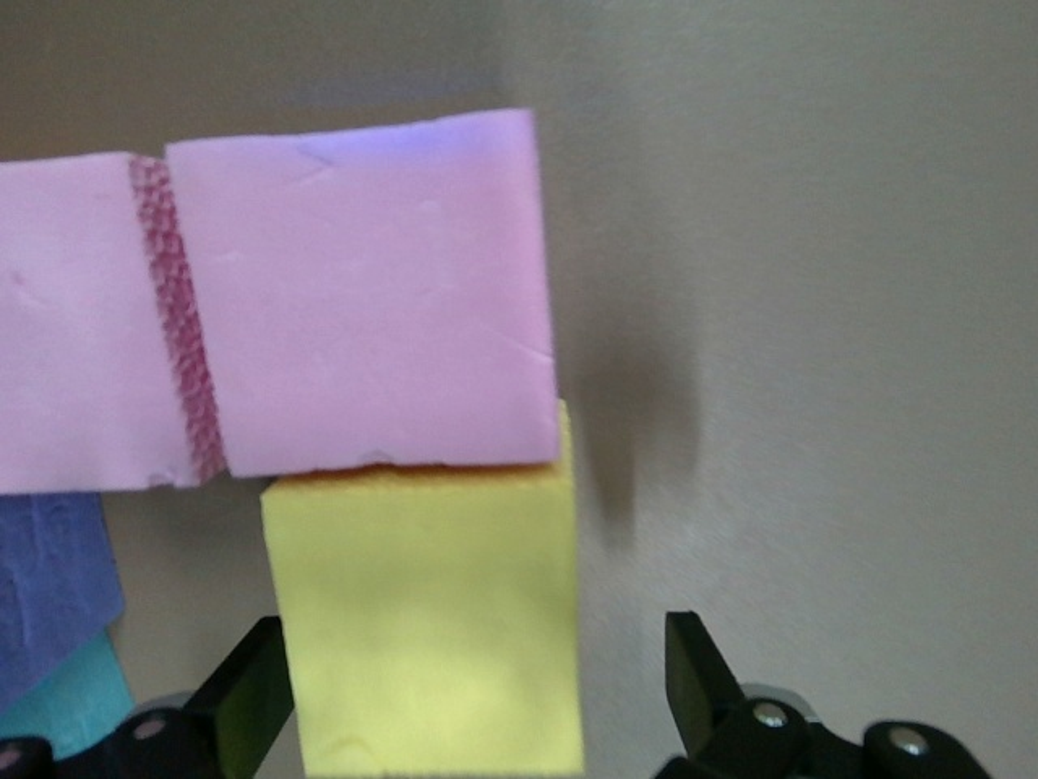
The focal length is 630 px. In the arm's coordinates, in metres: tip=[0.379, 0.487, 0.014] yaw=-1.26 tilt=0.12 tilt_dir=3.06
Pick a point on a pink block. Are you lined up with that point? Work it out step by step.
Pink block: at (368, 260)
Where the gripper would land: (481, 620)
Offset right in the image ≈ -0.013 m
Offset up in the image ≈ 0.093 m
Image right, in the arm's axes = (cos(yaw), sin(yaw)) = (cos(-1.26), sin(-1.26)) = (0.306, -0.952)
Image up, in the arm's axes = (-sin(yaw), cos(yaw)) = (0.952, 0.306)
Move = offset right × image right + offset up × image up = -0.013 × (0.306, -0.952) + 0.093 × (0.952, 0.306) = (0.085, 0.041) m
Target = tip + move = (0.379, 0.487) + (0.085, 0.041) = (0.464, 0.528) m
Length of the move = √(0.085² + 0.041²) = 0.094 m
Lined up (within 0.02 m)? 0.094 ≥ 0.02, so no
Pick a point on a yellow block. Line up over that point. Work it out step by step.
Yellow block: at (427, 580)
Where the gripper would land: (481, 620)
Offset right in the image ≈ -0.005 m
Offset up in the image ≈ 0.037 m
Image right, in the arm's axes = (cos(yaw), sin(yaw)) = (cos(-1.26), sin(-1.26)) = (0.306, -0.952)
Image up, in the arm's axes = (-sin(yaw), cos(yaw)) = (0.952, 0.306)
Move = offset right × image right + offset up × image up = -0.005 × (0.306, -0.952) + 0.037 × (0.952, 0.306) = (0.034, 0.016) m
Target = tip + move = (0.379, 0.487) + (0.034, 0.016) = (0.413, 0.503) m
Length of the move = √(0.034² + 0.016²) = 0.038 m
Lined up before moving (within 0.02 m)? 0.038 ≥ 0.02, so no
